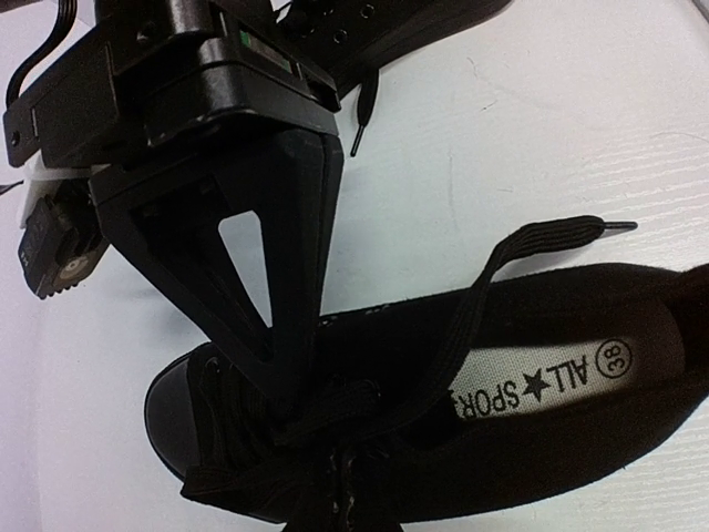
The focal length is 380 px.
Depth to the shoe near (491, 396), please. I need it in metres. Digits only.

0.115

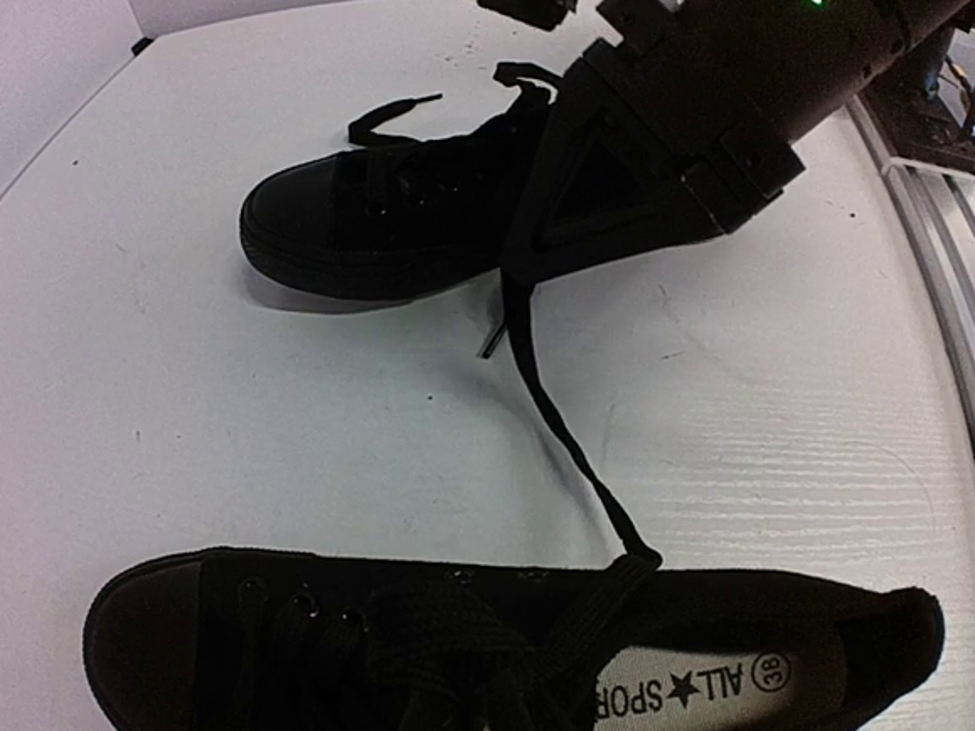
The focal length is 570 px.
Depth to the labelled shoe near (241, 662), please. I need it in metres. Digits only.

0.134

